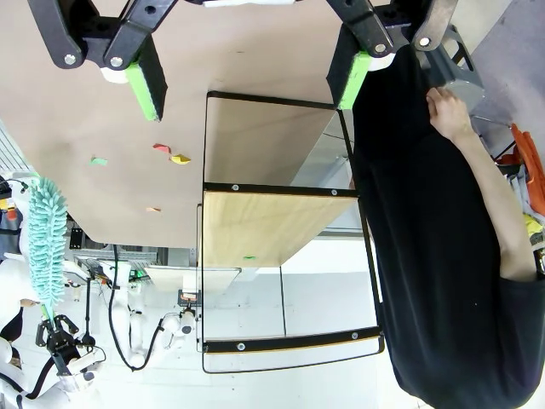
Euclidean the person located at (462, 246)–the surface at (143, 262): 2.0 metres.
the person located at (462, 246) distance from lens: 0.5 metres.
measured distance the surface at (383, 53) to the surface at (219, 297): 3.6 metres.
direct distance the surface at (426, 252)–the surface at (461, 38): 1.3 metres.
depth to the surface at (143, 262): 2.0 metres.
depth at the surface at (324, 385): 2.4 metres.
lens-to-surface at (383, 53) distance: 0.1 metres.
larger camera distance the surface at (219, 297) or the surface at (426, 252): The surface at (219, 297).
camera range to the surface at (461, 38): 1.2 metres.
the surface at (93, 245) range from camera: 2.0 metres.
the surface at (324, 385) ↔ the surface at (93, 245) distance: 2.3 metres.
